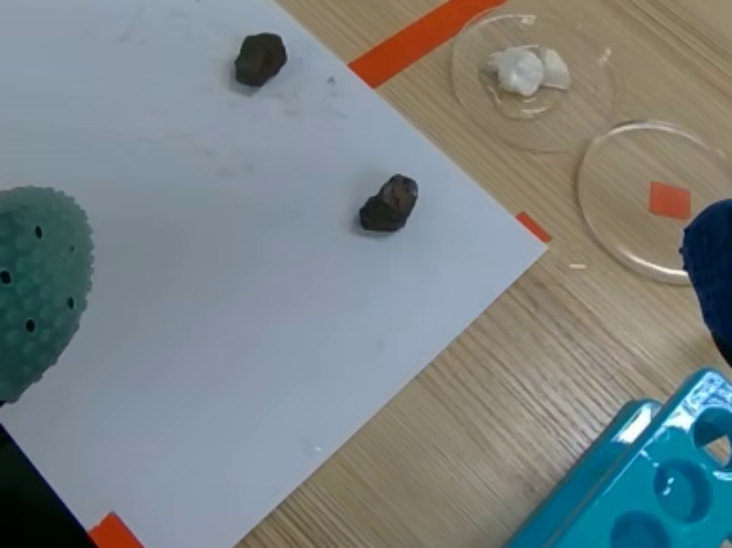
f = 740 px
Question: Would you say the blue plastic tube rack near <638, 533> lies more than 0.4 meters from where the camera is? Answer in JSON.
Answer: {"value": false}

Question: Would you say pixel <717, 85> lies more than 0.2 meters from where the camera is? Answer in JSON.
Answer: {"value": true}

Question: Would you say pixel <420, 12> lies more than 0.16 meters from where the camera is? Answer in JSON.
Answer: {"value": true}

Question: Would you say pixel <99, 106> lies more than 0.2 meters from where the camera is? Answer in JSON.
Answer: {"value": true}

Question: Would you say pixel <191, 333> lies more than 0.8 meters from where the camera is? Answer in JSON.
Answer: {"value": false}

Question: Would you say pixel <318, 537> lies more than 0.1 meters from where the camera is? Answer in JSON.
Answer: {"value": true}

